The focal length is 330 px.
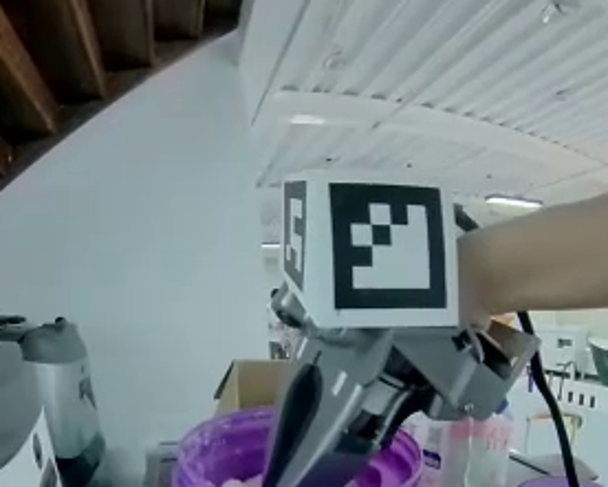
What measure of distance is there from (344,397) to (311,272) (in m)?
0.067

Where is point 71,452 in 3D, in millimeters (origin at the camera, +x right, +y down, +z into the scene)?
(-613, 583, 646)

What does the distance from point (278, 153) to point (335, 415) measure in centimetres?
333.6

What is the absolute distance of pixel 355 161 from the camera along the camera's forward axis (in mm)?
3800

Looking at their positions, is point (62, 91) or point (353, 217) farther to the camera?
point (62, 91)

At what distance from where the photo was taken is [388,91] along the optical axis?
2.643 metres

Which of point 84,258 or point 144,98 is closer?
point 84,258

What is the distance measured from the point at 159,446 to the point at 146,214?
36.93 inches

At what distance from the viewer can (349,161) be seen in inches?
148.80

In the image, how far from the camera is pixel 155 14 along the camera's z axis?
4.176 feet

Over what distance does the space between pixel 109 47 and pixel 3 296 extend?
3.812 ft

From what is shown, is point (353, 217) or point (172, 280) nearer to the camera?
point (353, 217)

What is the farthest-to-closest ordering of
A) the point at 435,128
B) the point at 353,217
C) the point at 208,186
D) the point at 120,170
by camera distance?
1. the point at 435,128
2. the point at 208,186
3. the point at 120,170
4. the point at 353,217

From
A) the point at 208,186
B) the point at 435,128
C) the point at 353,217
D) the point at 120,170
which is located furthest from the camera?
the point at 435,128

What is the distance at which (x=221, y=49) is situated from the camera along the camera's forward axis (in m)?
1.609

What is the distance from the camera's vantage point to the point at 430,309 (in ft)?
0.471

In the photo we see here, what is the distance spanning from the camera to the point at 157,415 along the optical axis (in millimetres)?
1190

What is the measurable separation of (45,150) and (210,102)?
78.5cm

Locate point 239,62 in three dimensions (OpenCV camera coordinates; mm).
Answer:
(-265, -917, 1655)

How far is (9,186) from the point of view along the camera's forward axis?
1.060 metres

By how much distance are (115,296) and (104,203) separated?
40.4 centimetres

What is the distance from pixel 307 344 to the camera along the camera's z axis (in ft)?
0.657

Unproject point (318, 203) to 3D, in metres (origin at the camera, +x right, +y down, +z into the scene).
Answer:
(0.006, -0.016, 0.141)
